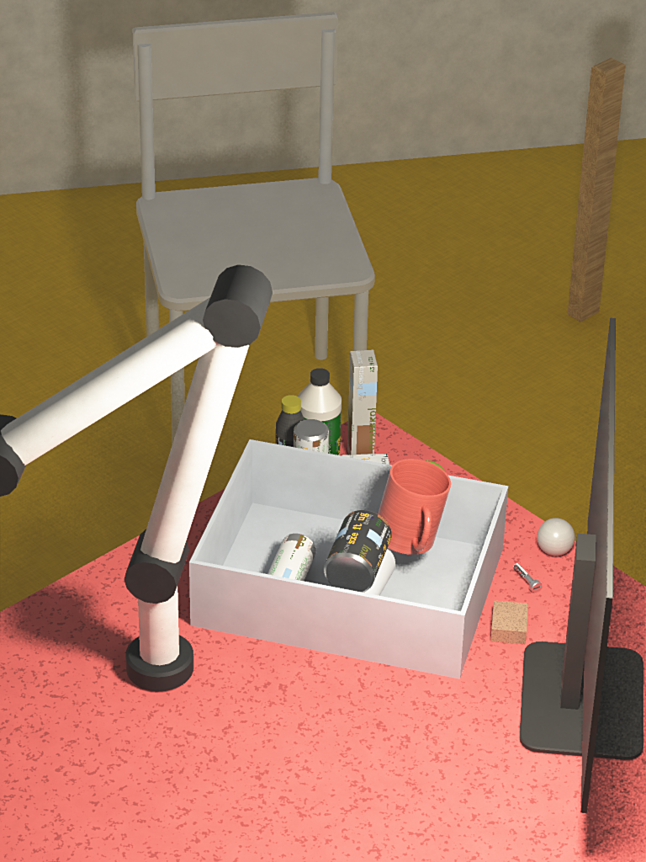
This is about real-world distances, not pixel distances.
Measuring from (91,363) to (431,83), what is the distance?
123.4cm

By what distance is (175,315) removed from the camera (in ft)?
15.611

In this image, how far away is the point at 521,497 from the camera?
499.2 centimetres

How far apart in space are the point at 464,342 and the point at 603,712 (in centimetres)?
220.7

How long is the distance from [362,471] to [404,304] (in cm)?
200.7

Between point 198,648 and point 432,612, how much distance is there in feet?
1.153

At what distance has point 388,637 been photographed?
3.367m

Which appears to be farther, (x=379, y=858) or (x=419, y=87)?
(x=419, y=87)

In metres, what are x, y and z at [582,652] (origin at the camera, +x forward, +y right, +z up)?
(3.253, 0.354, -0.302)

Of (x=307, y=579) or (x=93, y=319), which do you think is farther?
(x=93, y=319)

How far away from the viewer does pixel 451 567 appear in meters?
3.565

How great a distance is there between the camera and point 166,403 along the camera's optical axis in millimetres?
5230

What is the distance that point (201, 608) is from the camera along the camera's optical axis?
3430mm

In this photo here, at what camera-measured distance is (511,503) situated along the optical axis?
12.121 feet

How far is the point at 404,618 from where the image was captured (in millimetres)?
3337

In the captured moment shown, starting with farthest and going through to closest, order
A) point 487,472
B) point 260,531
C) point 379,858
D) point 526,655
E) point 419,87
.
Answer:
point 419,87 → point 487,472 → point 260,531 → point 526,655 → point 379,858

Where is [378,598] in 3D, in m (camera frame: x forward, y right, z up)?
(3.329, 0.077, -0.234)
